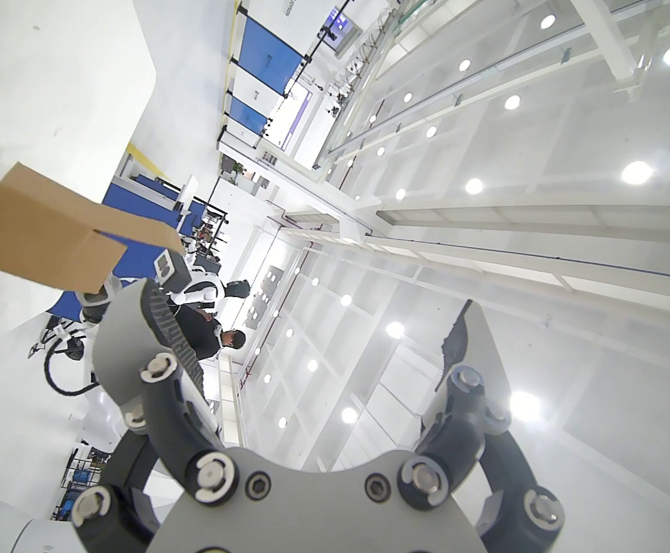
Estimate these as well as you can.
(1) distance from camera to pixel (622, 336)?
A. 2.7ft
B. 5.4ft
C. 10.6ft
Solution: C.
(2) Is pixel (389, 384) less than 40ft out from the lens?
A. Yes
B. No
Solution: A.
(3) depth from camera for pixel (313, 84)
A. 23.2ft
B. 50.3ft
Solution: A.
(4) From where this photo was taken, how far away is pixel (517, 521)?
A. 0.2ft
B. 0.1ft
Solution: A.
(5) For this image, determine the depth of pixel (386, 322).
A. 20.0ft
B. 11.1ft
Solution: A.
(6) Is pixel (601, 453) in front of pixel (180, 267), as seen from the camera?
A. Yes
B. No
Solution: B.
(7) how far away is pixel (389, 384) from pixel (386, 322)
A. 4.2ft
B. 2.2ft
Solution: A.
